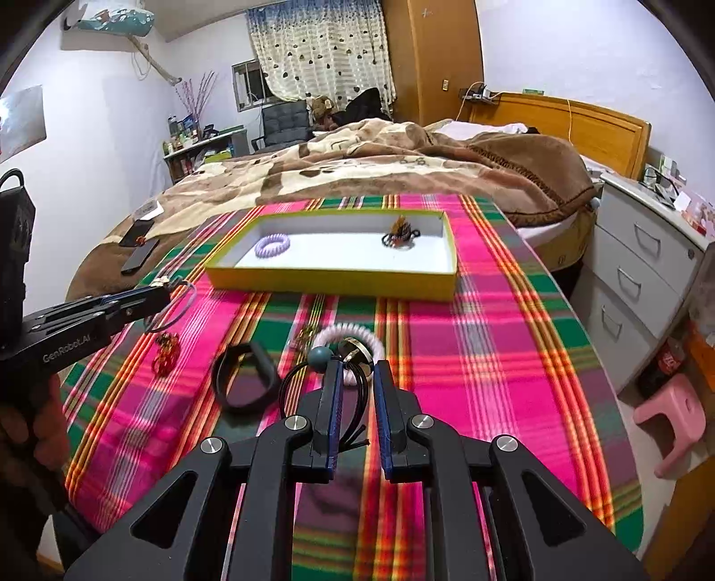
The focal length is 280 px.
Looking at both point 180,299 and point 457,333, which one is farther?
point 180,299

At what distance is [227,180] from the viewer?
97.4cm

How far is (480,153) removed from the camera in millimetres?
857

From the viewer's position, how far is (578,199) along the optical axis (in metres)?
0.55

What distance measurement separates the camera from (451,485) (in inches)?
1.94

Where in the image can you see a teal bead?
[321, 356]

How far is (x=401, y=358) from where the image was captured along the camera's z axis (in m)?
0.21

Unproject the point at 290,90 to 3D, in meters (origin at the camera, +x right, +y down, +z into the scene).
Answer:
(-0.609, -1.960, 1.978)

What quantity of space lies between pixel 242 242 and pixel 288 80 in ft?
8.41

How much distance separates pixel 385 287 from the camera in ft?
0.84

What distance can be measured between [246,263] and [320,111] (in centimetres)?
241.5

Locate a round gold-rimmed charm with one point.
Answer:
(355,351)

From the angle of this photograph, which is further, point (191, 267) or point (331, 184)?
point (331, 184)

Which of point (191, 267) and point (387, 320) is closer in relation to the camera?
point (387, 320)

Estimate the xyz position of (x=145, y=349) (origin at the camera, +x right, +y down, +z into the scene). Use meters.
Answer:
(-0.233, 0.055, 0.237)

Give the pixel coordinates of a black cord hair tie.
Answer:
[293, 380]

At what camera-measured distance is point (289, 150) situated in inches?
48.54

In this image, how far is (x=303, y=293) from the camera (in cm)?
28.5

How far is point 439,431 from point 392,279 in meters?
0.19

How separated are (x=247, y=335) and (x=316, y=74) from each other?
2.76m
